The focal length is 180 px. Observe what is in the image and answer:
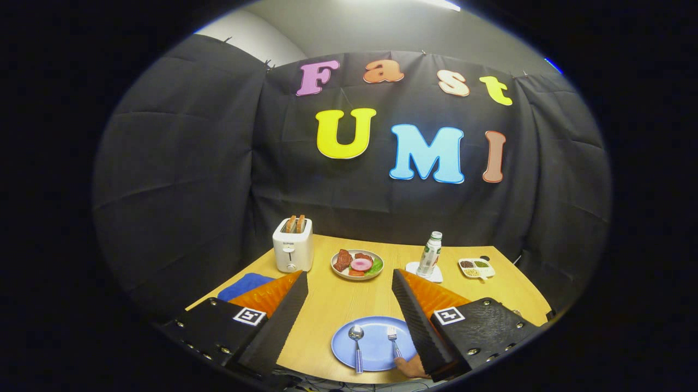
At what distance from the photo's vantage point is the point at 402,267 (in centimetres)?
65.9

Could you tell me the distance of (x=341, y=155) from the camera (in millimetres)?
891

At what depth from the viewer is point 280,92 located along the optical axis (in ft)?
2.949

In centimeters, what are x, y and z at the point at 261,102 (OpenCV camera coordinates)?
(-64.5, -80.5, 93.1)

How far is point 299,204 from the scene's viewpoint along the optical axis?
0.991 m

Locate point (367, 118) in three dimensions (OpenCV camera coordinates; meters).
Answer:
(0.071, -0.504, 0.828)

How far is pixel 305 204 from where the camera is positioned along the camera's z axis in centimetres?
98.1

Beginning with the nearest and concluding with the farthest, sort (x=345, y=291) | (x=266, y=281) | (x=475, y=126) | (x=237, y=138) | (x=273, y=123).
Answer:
(x=266, y=281), (x=345, y=291), (x=475, y=126), (x=237, y=138), (x=273, y=123)

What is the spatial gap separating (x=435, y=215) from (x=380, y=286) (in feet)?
1.630

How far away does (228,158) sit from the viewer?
82.2 cm

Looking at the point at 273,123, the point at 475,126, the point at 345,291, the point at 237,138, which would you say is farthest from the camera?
the point at 273,123

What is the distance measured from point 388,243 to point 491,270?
0.551 metres

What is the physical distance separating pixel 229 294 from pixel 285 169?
32.45 inches

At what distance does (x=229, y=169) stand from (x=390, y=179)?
91.6 centimetres

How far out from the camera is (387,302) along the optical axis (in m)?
0.451

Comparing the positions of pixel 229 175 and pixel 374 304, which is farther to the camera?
pixel 229 175

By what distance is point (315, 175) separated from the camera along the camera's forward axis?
939mm

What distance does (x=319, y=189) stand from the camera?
0.946 metres

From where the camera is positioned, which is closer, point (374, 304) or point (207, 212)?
point (374, 304)

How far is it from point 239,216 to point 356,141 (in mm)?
884

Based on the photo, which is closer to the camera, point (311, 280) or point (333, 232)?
point (311, 280)

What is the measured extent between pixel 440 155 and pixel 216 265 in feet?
4.623

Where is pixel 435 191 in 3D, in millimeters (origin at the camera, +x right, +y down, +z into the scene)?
(400, -66, 808)
